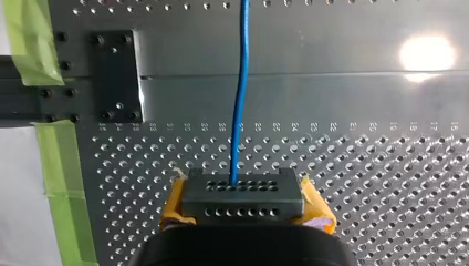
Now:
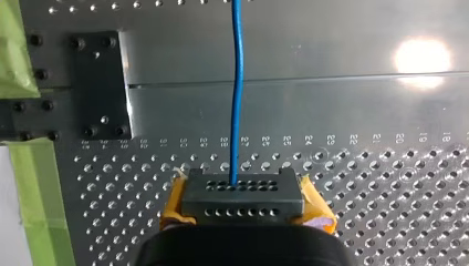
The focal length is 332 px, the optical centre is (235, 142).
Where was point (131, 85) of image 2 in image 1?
[142, 77]
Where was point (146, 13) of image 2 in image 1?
[158, 16]
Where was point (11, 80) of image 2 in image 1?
[39, 70]
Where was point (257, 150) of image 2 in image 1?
[250, 134]
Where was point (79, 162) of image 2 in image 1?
[96, 141]
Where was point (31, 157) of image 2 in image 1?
[55, 137]
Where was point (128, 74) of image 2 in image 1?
[141, 67]
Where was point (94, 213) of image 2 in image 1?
[108, 186]
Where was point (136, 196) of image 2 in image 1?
[146, 172]
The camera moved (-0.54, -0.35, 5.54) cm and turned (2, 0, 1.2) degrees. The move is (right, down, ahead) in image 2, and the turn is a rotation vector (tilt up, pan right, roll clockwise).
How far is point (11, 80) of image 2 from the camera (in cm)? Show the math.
Same point in image 1: (39, 70)
Lens distortion: small
Without the rotation = (39, 70) rotated by (-2, 0, -1.2) degrees = (39, 86)
Parallax in x = 39 - 11 = 28 px
Pixels from centre = 39 - 235 = -196 px
Depth = (focal length · move right - pixels from centre · move ahead) / parallax = (332 · (-0.54) - (-196) · 5.54) / 28 = (-179.28 - (-1085.84)) / 28 = 906.56 / 28 = 32.4 cm
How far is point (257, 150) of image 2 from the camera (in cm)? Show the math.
Same point in image 1: (250, 134)
Lens distortion: small
Without the rotation = (250, 134) rotated by (-2, 0, -1.2) degrees = (250, 145)
Parallax in x = 250 - 257 = -7 px, too small to triangulate
Depth ≈ 31.8 cm
